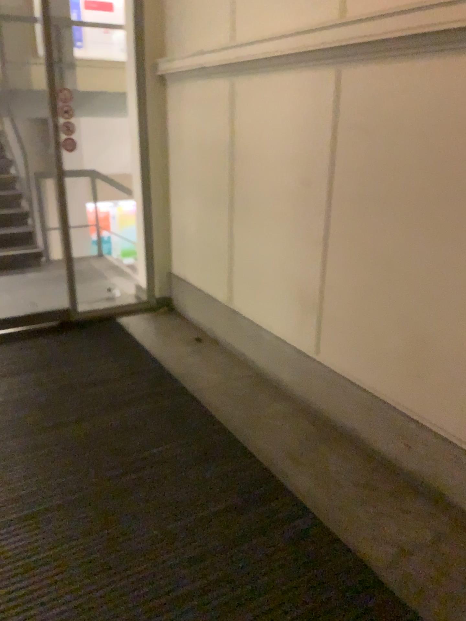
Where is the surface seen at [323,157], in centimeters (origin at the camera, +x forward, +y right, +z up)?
(240, 42, 67)

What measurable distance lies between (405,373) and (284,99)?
1451 millimetres

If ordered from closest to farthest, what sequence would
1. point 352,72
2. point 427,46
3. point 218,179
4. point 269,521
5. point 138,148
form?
point 427,46 < point 269,521 < point 352,72 < point 218,179 < point 138,148

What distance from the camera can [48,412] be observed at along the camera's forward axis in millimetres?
2729

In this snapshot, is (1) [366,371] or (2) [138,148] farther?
(2) [138,148]

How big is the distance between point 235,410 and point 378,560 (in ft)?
3.71

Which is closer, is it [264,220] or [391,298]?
[391,298]

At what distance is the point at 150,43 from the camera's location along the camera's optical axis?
13.2 feet

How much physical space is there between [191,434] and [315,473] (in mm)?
638

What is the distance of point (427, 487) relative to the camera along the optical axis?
84.4 inches

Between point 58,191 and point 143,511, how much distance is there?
2.37 meters

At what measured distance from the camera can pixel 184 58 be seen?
11.0ft

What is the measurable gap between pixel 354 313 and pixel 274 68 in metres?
1.29

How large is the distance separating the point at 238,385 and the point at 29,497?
129 cm

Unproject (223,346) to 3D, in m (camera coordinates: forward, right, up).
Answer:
(3.53, -0.06, -0.29)

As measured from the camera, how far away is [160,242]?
14.0 ft

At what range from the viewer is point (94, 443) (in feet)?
8.11

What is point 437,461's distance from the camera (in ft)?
6.83

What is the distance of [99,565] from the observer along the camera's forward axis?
1799 millimetres

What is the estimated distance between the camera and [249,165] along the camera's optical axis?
2953 millimetres

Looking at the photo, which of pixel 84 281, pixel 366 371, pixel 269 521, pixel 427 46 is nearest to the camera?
pixel 427 46

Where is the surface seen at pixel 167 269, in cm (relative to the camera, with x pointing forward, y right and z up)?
(430, -53, 28)
